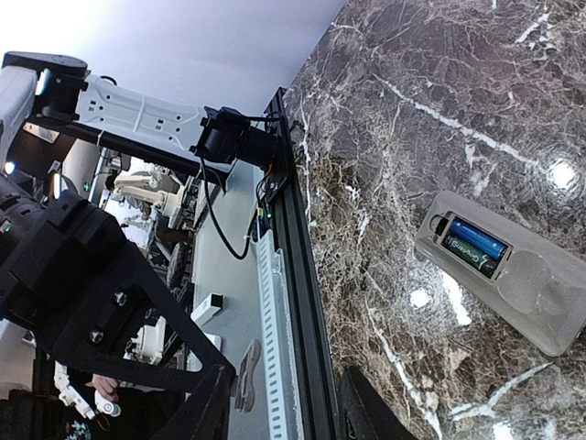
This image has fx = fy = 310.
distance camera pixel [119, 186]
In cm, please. It's roughly 125.0 centimeters from the lens.
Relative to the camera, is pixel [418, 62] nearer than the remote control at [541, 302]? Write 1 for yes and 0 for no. 0
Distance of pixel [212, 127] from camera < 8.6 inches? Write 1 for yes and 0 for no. 0
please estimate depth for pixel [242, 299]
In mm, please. I'd estimate 495 millimeters.
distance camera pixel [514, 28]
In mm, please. Close to 174 millimeters.
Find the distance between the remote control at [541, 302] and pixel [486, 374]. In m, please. It's about 0.059 meters.
